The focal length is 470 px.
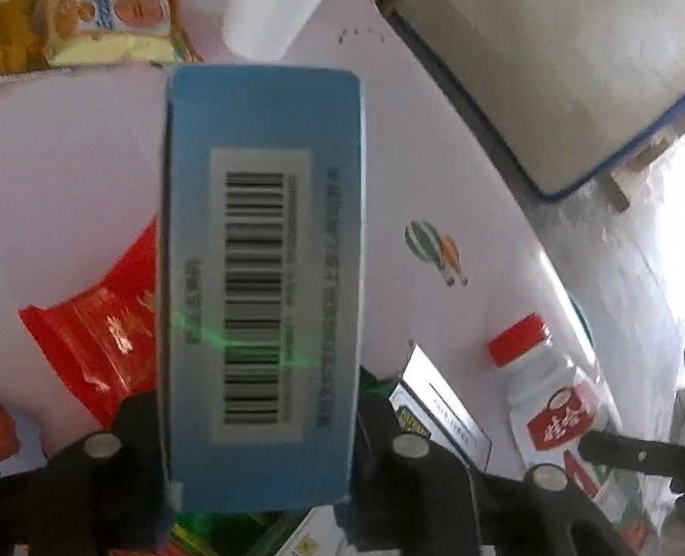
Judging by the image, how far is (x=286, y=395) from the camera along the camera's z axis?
0.226 feet

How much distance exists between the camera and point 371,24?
410mm

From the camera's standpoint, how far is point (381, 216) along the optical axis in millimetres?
301

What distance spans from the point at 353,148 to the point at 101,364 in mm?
148

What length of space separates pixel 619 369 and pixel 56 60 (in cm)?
151.1

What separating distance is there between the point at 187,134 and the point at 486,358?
274 millimetres

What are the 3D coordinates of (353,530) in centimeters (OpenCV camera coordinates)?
(0.4, 4.3, 7.3)

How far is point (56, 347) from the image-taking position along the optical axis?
156mm

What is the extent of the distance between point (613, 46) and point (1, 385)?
1372 mm

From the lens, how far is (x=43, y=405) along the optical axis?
0.540ft

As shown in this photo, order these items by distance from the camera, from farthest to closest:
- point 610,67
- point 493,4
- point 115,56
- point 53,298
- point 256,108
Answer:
point 493,4 > point 610,67 > point 115,56 > point 53,298 > point 256,108

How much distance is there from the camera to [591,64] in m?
1.05

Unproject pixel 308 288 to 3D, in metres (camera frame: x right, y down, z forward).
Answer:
(-0.005, 0.001, 0.068)

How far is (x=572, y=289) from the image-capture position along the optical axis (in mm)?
1238

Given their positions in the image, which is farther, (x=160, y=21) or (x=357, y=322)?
(x=160, y=21)

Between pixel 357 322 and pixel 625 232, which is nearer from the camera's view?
pixel 357 322

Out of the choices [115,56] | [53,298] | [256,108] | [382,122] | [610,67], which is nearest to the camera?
[256,108]

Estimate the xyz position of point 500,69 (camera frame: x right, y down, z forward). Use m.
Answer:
(0.490, -0.591, 1.232)

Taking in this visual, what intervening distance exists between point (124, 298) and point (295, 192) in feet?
0.49

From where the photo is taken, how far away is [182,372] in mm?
64

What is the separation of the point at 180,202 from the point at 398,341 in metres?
0.22

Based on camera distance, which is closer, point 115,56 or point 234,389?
point 234,389

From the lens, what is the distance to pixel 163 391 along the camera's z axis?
6.4 cm
